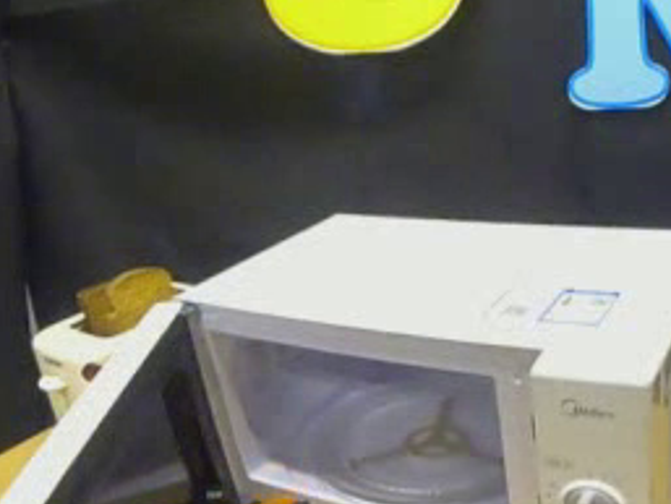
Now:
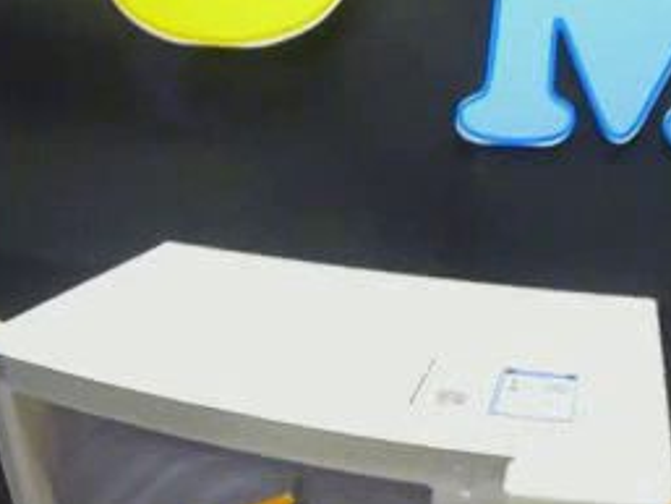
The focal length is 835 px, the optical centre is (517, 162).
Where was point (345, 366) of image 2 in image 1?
[448, 294]
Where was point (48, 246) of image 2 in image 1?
[250, 230]
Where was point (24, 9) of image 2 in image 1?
[208, 39]
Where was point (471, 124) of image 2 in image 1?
[582, 94]
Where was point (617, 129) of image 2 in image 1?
out of view
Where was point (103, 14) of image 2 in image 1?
[271, 37]
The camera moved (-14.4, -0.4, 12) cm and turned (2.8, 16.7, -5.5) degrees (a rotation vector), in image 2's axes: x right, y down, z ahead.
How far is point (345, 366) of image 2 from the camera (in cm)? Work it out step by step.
Match in image 1: (448, 294)
Lens distortion: too large to triangulate
Estimated depth ~ 46.4 cm
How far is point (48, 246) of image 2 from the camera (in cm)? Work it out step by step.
Match in image 1: (250, 230)
Lens distortion: too large to triangulate
Estimated depth ~ 81.4 cm
